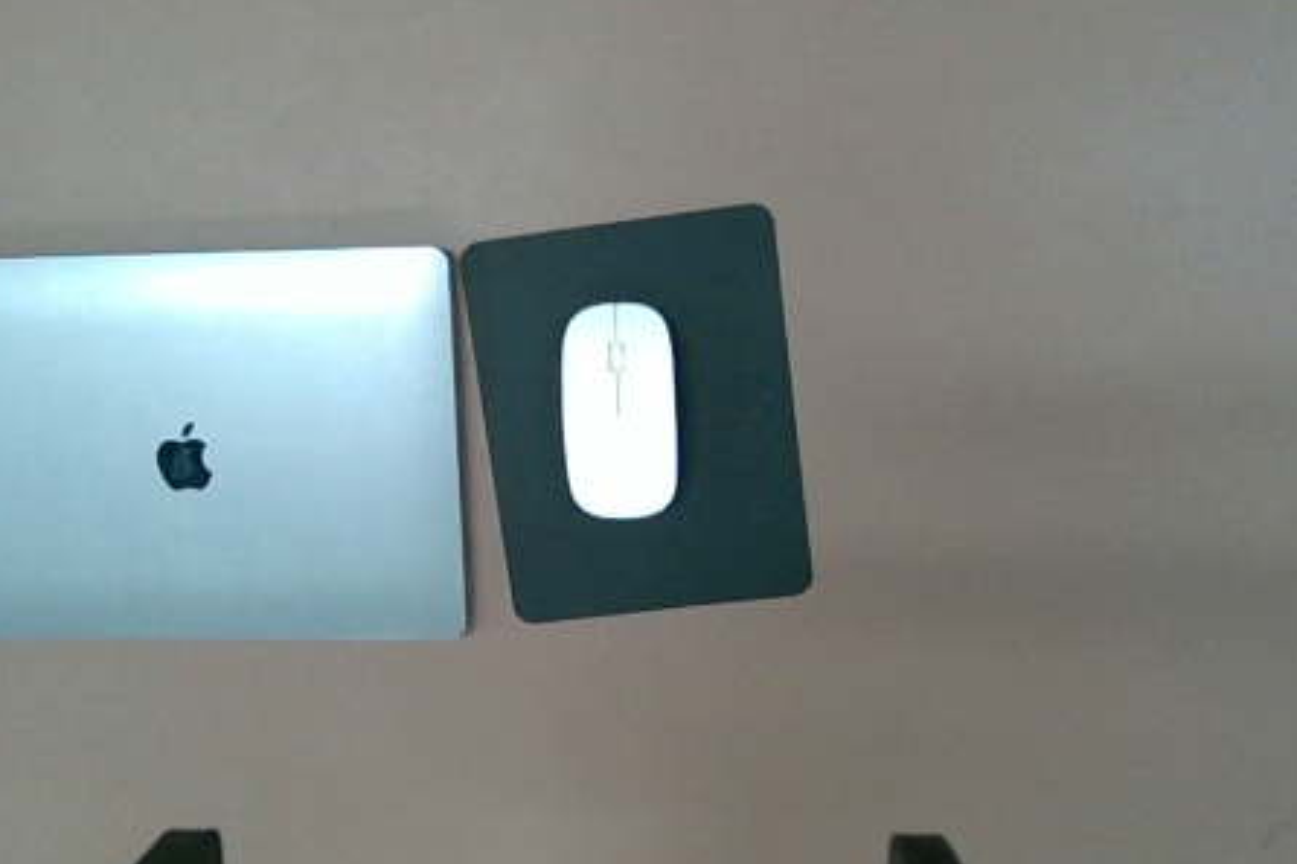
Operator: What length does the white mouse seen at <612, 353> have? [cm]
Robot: My estimate is 11.2 centimeters.
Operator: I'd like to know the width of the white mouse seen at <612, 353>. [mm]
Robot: Roughly 57 millimeters.
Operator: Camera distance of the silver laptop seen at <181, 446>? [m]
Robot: It's about 0.609 meters away.
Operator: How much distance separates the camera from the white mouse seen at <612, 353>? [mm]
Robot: It's 574 millimeters away.
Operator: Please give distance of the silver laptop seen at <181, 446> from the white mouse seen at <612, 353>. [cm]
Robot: Estimated: 24.1 centimeters.
